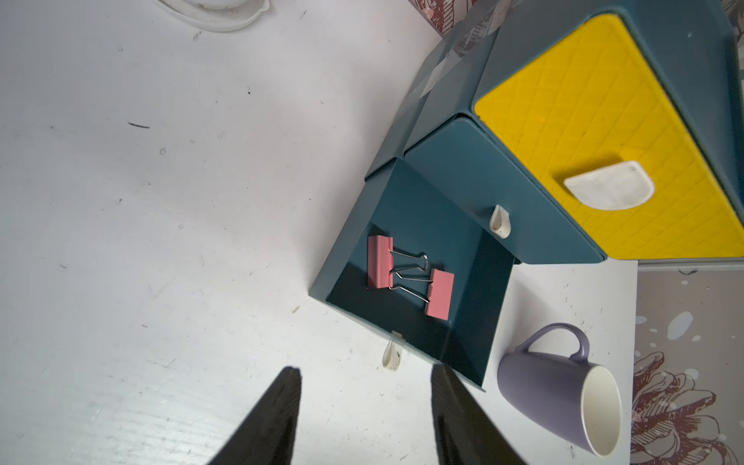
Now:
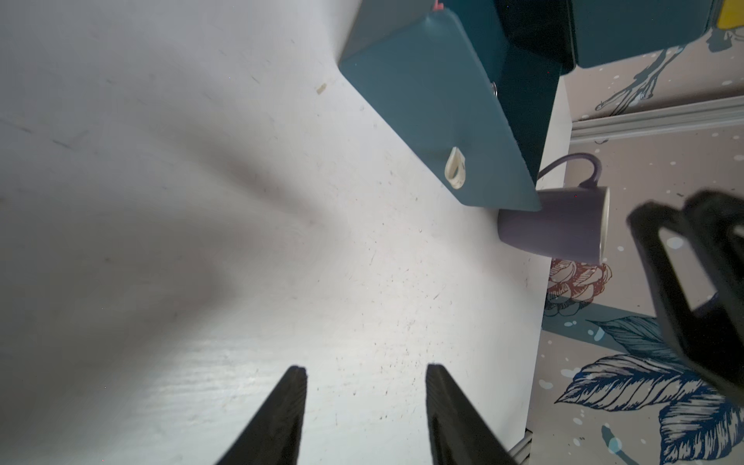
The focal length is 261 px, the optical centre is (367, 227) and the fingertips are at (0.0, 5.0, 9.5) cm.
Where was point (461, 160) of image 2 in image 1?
[397, 349]
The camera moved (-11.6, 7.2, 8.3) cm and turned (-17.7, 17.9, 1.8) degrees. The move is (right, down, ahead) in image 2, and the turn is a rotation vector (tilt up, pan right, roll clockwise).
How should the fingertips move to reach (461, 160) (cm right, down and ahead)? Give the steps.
In image 1: (397, 349)
Lens distortion: small
Corrected for the turn = (397, 349) rotated by (17.7, -17.9, -1.8) degrees = (317, 261)
Shift in x = 317 - 461 = -144 px
Pixels from centre = 317 - 367 = -50 px
Depth = (focal length * move right - pixels from centre * move ahead) / shift = (261 * (-11.6) - (-50) * 8.3) / (-144) = (-3027.6 - (-415)) / (-144) = -2612.6 / (-144) = 18.1 cm
Right of the camera ~ 6.6 cm
Down from the camera ~ -4.4 cm
From the fingertips = (right, down, depth) - fingertips = (6.6, -4.4, 18.1) - (0.0, 5.0, 9.5) = (6.6, -9.4, 8.6) cm
Between the fingers? no
